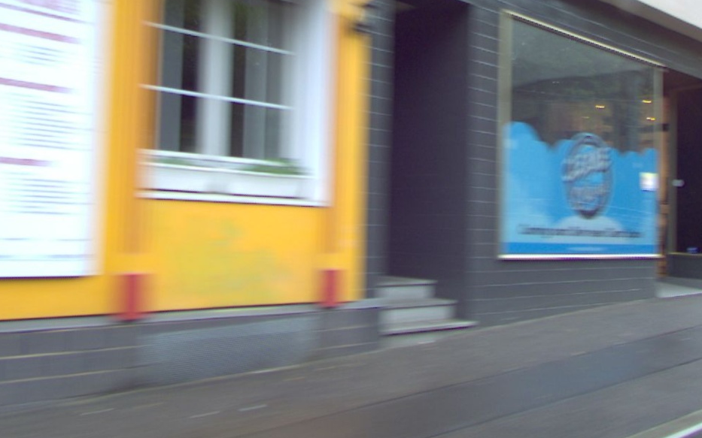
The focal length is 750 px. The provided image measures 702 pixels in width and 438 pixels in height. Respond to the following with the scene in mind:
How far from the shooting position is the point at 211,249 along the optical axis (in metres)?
5.11

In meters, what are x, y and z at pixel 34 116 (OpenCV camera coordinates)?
(-1.85, -0.58, 4.27)

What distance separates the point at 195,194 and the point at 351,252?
4.60ft

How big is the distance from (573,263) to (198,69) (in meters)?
4.52

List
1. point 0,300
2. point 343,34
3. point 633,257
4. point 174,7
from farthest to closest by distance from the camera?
point 633,257 > point 343,34 > point 174,7 > point 0,300

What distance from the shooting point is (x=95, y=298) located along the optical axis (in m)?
4.55

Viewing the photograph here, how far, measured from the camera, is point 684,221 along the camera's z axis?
10.9 metres

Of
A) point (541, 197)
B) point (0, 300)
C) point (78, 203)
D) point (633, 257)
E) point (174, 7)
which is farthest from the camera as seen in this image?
point (633, 257)

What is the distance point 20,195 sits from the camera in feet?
13.8

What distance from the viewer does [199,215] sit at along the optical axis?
5042 mm

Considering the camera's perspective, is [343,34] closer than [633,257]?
Yes

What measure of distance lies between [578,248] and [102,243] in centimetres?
535

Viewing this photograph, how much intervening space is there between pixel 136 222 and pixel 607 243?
228 inches

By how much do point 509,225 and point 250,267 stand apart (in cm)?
309

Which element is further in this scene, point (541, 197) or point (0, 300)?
point (541, 197)

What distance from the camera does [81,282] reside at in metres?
4.47

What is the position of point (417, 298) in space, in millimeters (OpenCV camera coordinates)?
(620, 724, 7136)

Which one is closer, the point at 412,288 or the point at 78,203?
the point at 78,203

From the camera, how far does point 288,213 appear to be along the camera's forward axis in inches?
218

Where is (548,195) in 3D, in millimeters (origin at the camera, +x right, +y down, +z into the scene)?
(2046, -240, 7835)

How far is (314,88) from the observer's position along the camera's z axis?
5.90 meters

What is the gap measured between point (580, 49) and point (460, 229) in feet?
9.87

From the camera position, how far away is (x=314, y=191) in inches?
232
